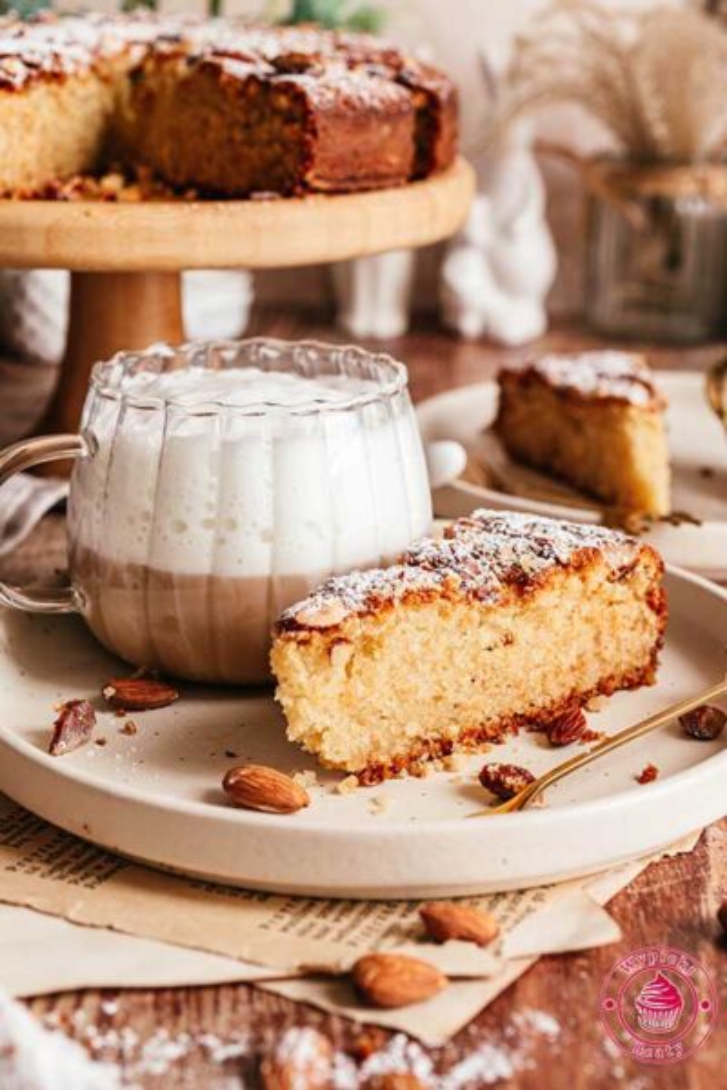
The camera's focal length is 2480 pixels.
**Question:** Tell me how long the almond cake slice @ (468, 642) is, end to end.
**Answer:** 10.7 cm

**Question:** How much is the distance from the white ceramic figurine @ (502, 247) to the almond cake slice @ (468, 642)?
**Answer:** 62.0 cm

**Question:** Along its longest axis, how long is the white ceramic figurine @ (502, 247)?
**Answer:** 13.8 cm

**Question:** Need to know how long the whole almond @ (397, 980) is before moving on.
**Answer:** 2.2 cm

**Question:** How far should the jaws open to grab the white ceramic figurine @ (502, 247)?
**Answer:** 5.2 cm

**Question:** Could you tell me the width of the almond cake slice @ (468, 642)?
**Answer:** 5.5 cm

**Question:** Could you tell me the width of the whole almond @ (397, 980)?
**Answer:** 1.2 cm

